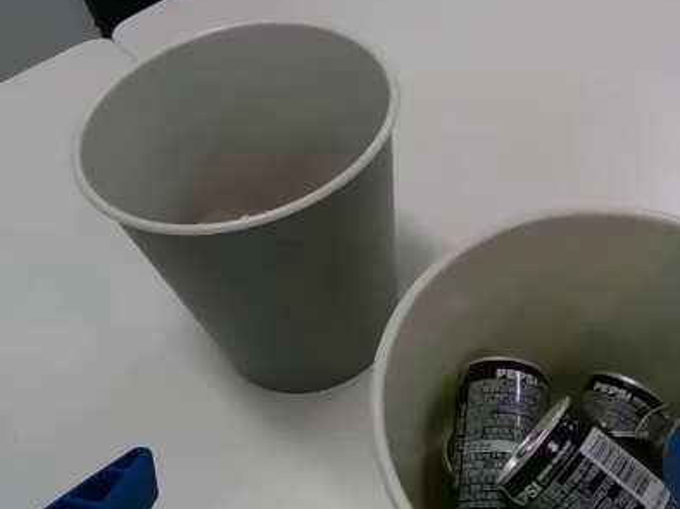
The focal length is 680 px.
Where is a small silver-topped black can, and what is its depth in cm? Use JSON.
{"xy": [611, 399], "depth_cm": 39.5}
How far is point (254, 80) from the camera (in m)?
0.523
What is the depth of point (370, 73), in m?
0.466
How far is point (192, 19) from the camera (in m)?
0.939
